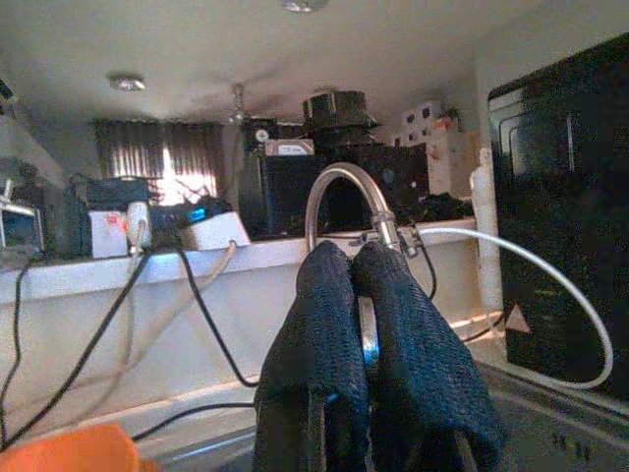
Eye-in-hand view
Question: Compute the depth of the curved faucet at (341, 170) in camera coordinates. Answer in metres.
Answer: 0.455 metres

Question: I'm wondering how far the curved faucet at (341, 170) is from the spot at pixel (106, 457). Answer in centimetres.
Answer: 38.3 centimetres

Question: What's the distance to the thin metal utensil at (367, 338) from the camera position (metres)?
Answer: 0.067 metres

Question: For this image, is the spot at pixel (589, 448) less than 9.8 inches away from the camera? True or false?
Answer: false

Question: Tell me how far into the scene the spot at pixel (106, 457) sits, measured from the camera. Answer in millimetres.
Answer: 388 millimetres

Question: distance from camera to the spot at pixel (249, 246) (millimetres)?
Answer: 552 millimetres

